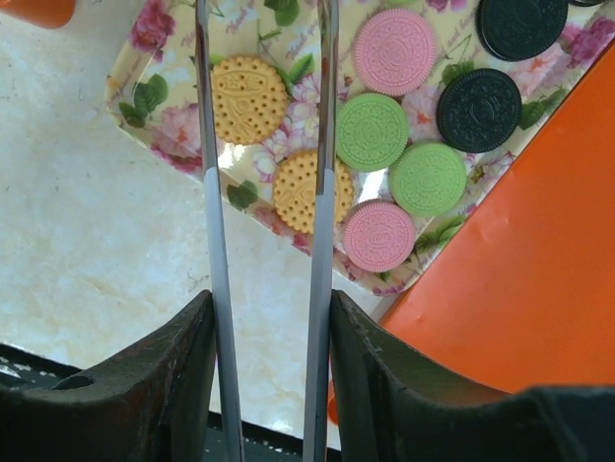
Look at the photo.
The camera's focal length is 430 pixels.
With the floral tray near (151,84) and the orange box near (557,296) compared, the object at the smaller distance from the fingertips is the floral tray.
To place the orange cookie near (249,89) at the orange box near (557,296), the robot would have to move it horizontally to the right in the image.
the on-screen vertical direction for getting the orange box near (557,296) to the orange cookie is up
